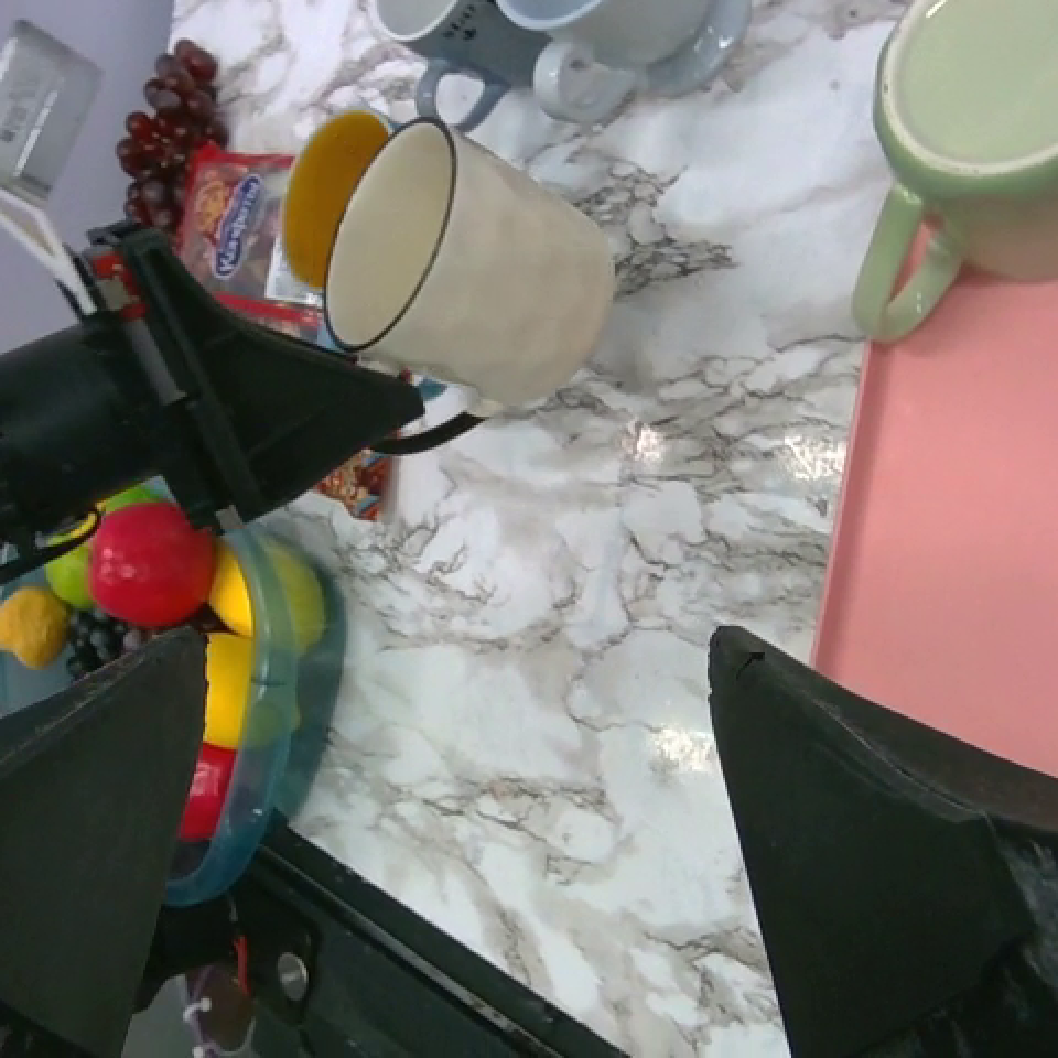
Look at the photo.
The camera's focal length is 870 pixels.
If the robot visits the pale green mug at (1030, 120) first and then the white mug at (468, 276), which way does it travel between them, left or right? Left
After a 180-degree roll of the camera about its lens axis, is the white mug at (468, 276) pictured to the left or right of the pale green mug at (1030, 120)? Right
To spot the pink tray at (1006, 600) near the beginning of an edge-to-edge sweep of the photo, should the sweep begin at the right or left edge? Right
